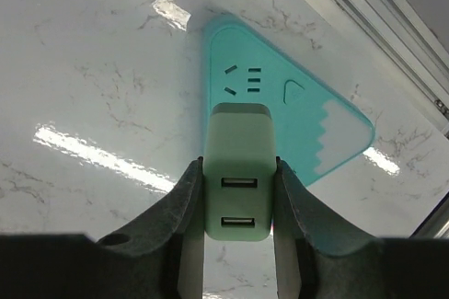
Is the pale green USB plug adapter narrower than 0.41 inches or not?
Options: No | Yes
No
The teal power strip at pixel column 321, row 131 stays put; if you carried the pale green USB plug adapter there, would you move it right or left across the image?
Options: right | left
right
